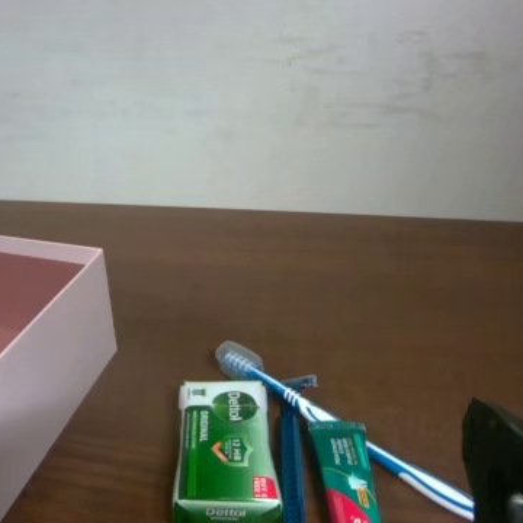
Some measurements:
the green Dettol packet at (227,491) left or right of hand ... Right.
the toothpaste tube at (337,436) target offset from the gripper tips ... 8.0 centimetres right, 14.1 centimetres down and 14.0 centimetres forward.
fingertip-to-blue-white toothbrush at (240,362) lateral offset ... 2.6 centimetres right.
